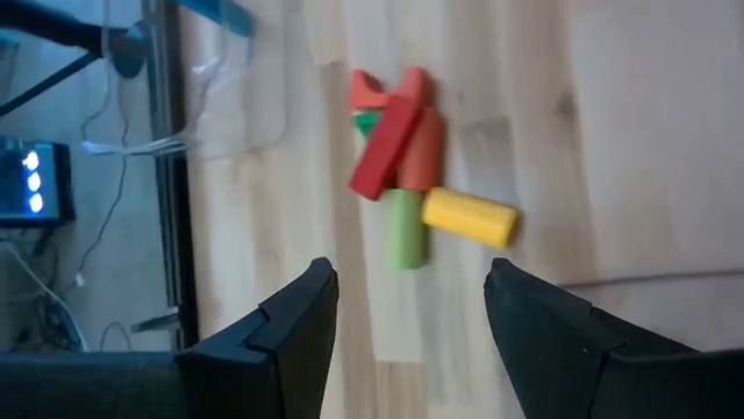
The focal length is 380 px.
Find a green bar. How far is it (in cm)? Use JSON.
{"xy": [407, 228], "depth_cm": 28.1}
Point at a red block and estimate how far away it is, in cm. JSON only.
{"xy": [391, 134], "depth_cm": 26.8}
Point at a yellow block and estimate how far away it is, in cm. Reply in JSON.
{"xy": [473, 217], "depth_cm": 25.7}
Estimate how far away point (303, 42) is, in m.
0.362
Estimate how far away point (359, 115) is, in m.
0.297
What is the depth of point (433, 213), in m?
0.270
